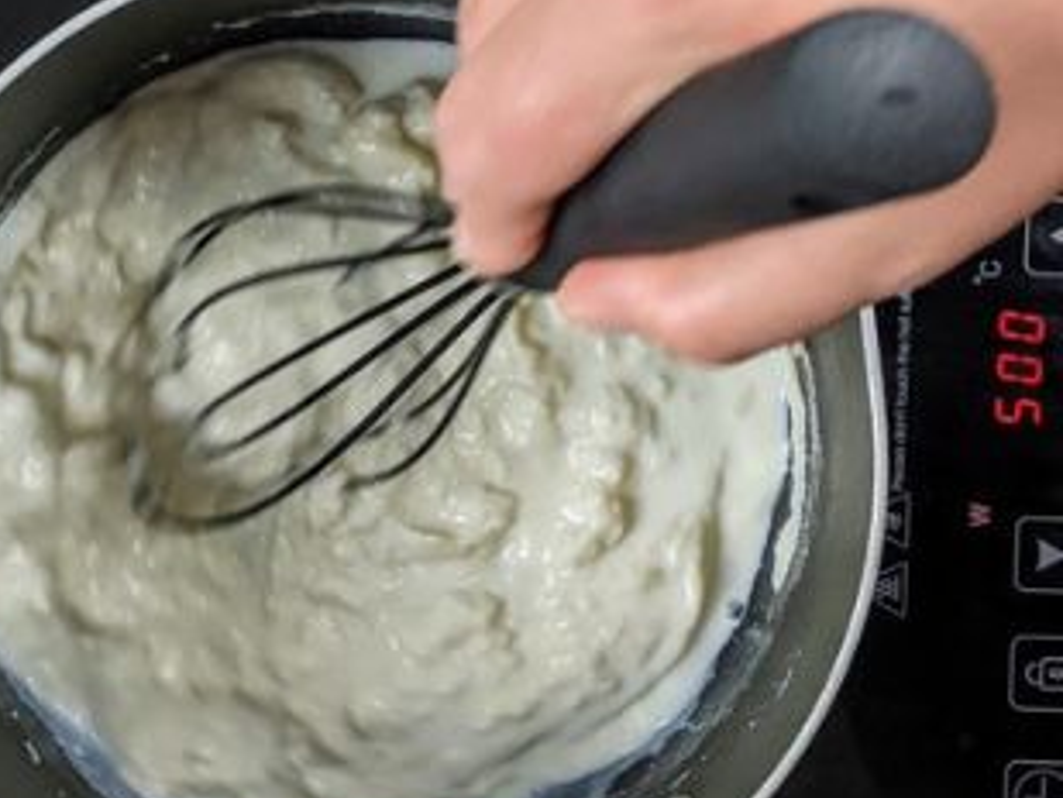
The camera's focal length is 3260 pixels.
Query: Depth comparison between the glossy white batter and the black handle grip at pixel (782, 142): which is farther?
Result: the glossy white batter
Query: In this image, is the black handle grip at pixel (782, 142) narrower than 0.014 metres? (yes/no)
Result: no
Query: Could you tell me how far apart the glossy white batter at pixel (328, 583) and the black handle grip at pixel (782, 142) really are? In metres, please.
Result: around 0.253 metres
